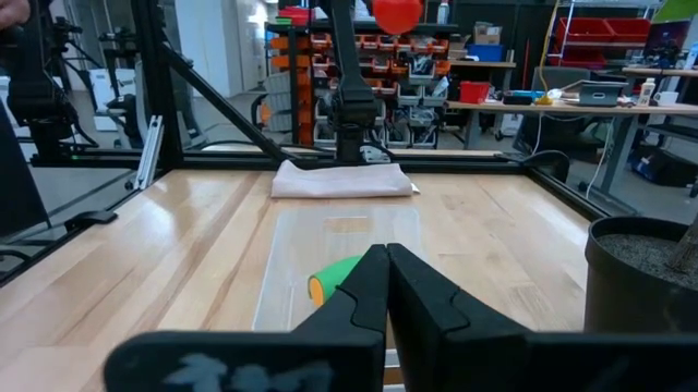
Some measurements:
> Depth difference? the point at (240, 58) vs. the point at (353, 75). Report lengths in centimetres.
Roughly 402.9cm
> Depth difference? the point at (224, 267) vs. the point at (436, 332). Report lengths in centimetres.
Roughly 33.7cm
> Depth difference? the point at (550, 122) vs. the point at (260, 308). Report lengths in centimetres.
Roughly 199.6cm
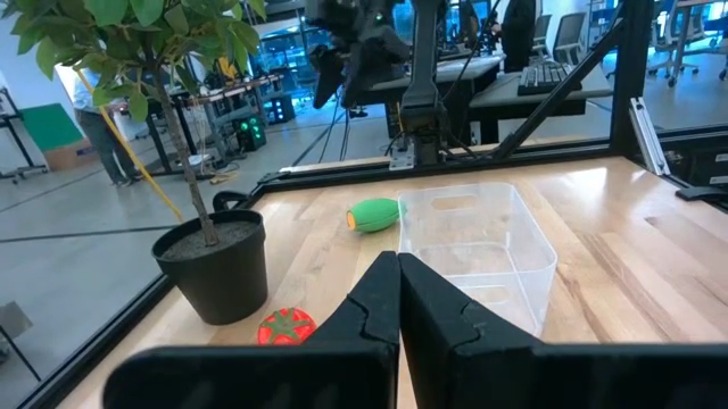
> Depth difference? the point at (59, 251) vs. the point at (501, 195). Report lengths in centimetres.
Roughly 242.9cm
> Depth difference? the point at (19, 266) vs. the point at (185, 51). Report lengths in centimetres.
Roughly 240.8cm
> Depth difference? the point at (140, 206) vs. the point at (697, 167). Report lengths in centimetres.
Roughly 295.5cm
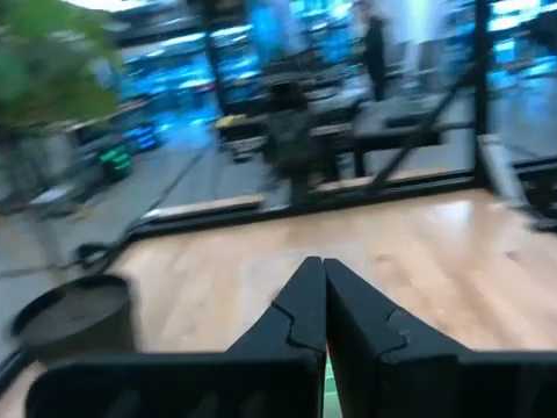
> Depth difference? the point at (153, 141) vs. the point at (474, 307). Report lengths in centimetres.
Roughly 496.9cm
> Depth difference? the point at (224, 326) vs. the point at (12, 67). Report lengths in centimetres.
Roughly 20.6cm
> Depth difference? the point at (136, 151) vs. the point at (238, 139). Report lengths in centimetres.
Roughly 485.6cm
